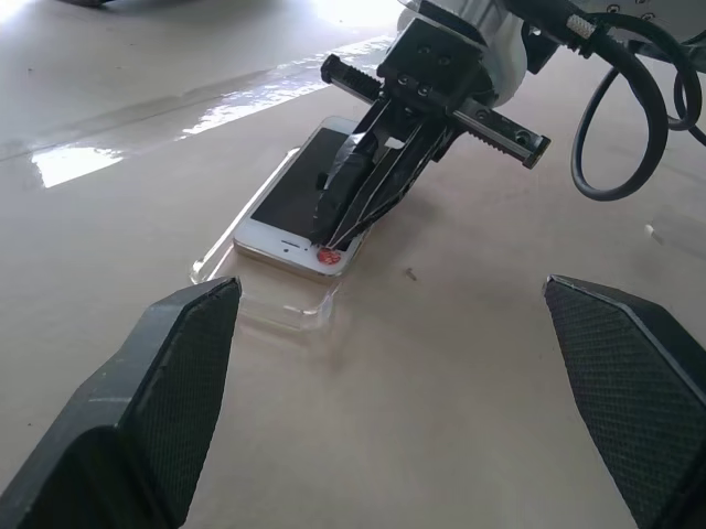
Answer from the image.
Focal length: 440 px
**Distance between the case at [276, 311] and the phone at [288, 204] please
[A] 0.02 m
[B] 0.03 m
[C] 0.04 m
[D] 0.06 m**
[D] 0.06 m

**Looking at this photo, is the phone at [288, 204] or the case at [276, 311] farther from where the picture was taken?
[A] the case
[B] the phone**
[B] the phone

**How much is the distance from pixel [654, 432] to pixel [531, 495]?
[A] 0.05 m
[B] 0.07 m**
[B] 0.07 m

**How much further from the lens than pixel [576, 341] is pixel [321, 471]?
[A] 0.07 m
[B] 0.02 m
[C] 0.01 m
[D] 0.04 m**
[D] 0.04 m

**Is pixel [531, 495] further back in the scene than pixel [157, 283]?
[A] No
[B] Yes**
[A] No

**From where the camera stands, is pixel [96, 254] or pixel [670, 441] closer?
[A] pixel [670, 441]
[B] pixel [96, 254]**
[A] pixel [670, 441]

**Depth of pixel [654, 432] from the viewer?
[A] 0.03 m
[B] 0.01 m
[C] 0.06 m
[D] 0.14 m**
[C] 0.06 m

